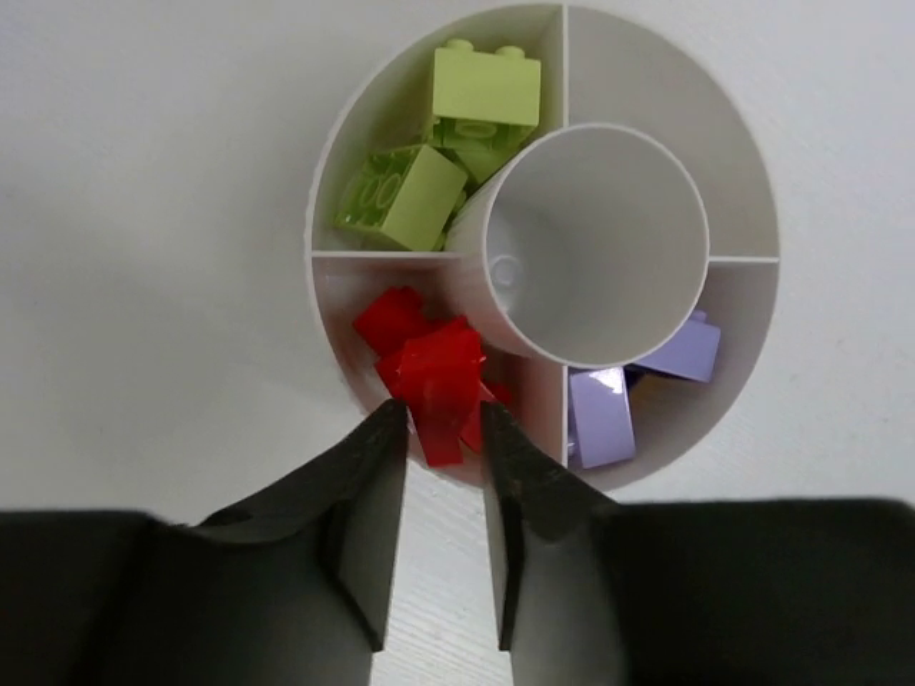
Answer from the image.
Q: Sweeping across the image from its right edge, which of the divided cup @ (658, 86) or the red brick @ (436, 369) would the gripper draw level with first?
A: The divided cup.
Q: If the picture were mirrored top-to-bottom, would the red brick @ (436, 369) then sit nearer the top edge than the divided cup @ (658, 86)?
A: Yes.
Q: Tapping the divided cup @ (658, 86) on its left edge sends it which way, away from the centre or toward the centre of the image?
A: Away from the centre.
